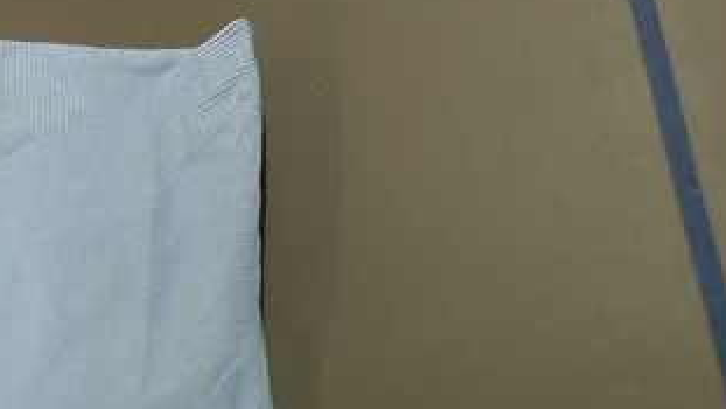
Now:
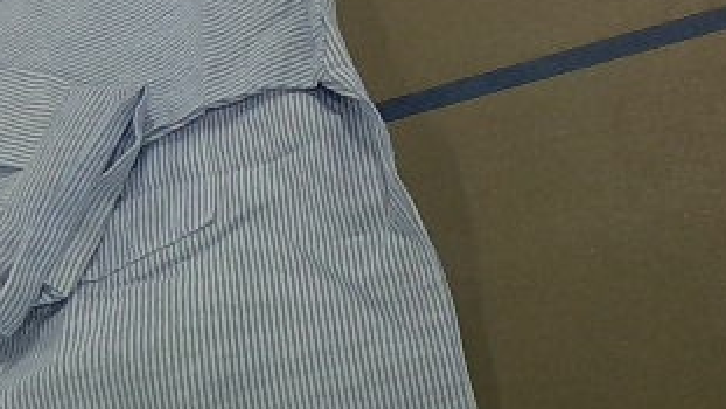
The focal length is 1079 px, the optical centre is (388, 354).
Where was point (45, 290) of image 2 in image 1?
out of view
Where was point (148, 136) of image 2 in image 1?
out of view
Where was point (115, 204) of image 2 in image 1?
out of view
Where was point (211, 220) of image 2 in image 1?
out of view
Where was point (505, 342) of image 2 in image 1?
out of view
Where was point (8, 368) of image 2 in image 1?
out of view
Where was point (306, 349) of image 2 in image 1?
out of view
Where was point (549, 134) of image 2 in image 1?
out of view
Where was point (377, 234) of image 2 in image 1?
out of view
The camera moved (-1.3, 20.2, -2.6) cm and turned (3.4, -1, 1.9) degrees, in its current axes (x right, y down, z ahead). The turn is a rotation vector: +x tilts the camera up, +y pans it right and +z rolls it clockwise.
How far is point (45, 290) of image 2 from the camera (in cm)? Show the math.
In image 1: out of view, so can't triangulate
Depth by eye ~ 41.4 cm
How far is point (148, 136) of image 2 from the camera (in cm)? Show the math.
In image 1: out of view, so can't triangulate
Depth by eye ~ 44.0 cm
